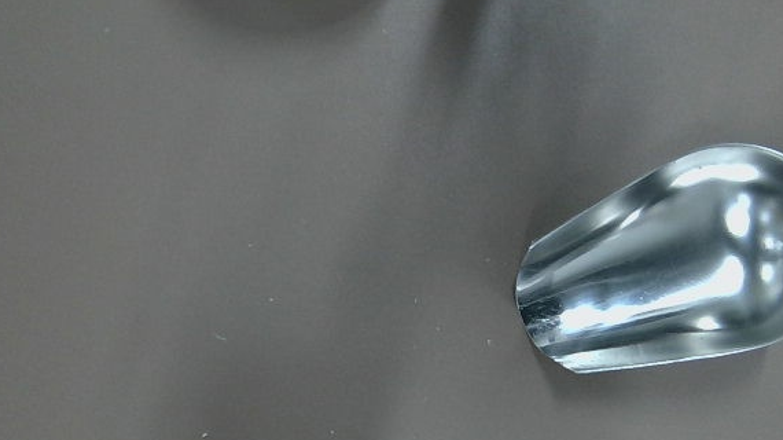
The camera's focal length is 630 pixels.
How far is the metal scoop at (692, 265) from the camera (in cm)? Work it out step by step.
Real size ~ 9.7 cm
Edges: (675, 159), (708, 357)
Apparent size = sqrt((708 - 675)**2 + (357 - 159)**2) = 201 px
Distance = focal length * real size / apparent size = 630 * 9.7 / 201 = 30.4 cm
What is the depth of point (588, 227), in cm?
31.7
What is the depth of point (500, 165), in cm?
34.1
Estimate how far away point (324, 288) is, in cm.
33.3
